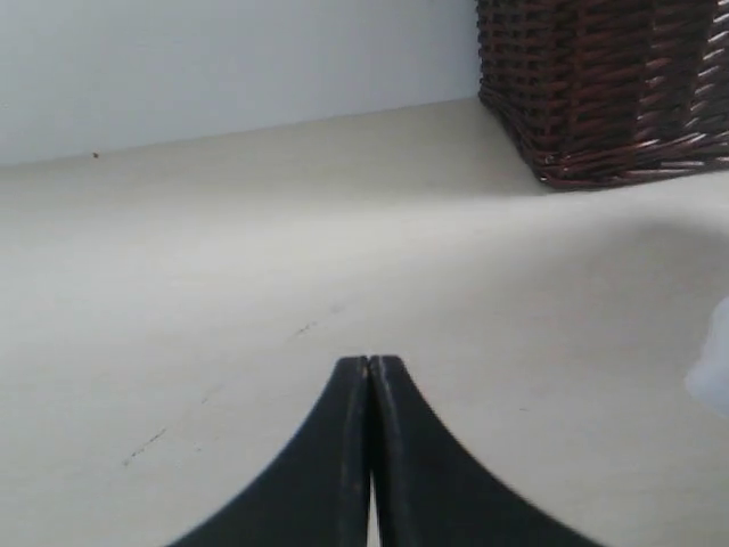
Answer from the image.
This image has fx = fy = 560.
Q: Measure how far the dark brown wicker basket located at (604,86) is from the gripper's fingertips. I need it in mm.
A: 392
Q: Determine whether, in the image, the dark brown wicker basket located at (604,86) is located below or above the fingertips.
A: above
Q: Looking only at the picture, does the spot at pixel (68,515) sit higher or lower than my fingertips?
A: lower
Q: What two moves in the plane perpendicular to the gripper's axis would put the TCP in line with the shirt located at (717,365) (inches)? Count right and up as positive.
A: (7.8, -4.0)
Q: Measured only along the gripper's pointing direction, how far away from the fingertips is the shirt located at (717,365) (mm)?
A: 175
